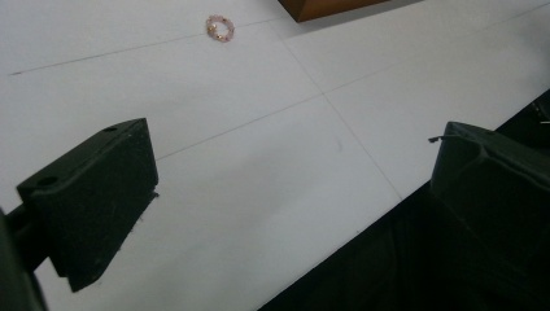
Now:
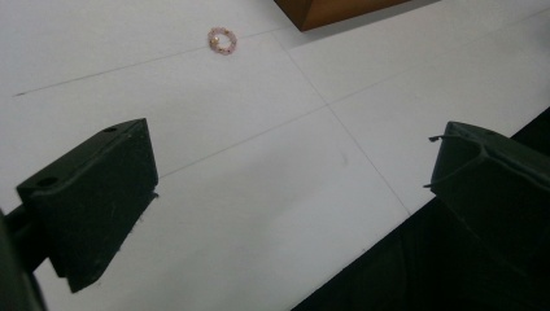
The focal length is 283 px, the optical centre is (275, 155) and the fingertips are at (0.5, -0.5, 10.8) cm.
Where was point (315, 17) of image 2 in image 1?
[312, 8]
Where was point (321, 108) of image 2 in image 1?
[317, 96]
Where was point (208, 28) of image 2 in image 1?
[206, 15]
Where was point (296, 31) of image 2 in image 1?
[292, 22]
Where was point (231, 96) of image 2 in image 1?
[229, 82]
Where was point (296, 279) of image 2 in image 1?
[287, 268]
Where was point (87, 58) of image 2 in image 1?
[84, 40]
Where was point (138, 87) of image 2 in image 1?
[136, 70]
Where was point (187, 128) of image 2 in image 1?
[186, 112]
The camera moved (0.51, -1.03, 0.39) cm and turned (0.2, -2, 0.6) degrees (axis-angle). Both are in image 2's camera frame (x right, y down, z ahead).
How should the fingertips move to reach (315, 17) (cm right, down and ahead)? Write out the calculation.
Match in image 1: (312, 8)
Lens distortion: small
Without the rotation = (312, 8) rotated by (-0.2, 2, -0.6) degrees = (320, 8)
Disparity in y = 8 - 17 = -9 px, too small to triangulate
Depth by eye ≈ 26.5 cm
Right of the camera ≈ 3.8 cm
Down from the camera ≈ -13.1 cm
From the fingertips = (right, down, depth) - fingertips = (3.8, -13.1, 26.5) - (0.5, -0.5, 10.8) = (3.3, -12.6, 15.7) cm
Between the fingers? no
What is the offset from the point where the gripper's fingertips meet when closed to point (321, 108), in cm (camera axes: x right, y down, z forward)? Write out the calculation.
Match in image 1: (317, 96)
Lens distortion: small
Without the rotation = (317, 96) rotated by (-0.2, 2, -0.6) degrees = (326, 96)
Disparity in y = 96 - 108 = -12 px
Pixels from centre = 96 - 155 = -59 px
Depth = (focal length * move down - pixels from centre * move ahead) / disparity = (283 * (-1.03) - (-59) * 0.39) / (-12) = (-291.49 - (-23.01)) / (-12) = -268.48 / (-12) = 22.4 cm
Right of the camera = (x - centre x) * depth / focal length = (321 - 275) * 22.4 / 283 = 3.6 cm
Down from the camera = (y - centre y) * depth / focal length = (108 - 155) * 22.4 / 283 = -3.7 cm
From the fingertips = (right, down, depth) - fingertips = (3.6, -3.7, 22.4) - (0.5, -0.5, 10.8) = (3.1, -3.2, 11.6) cm
Between the fingers? no
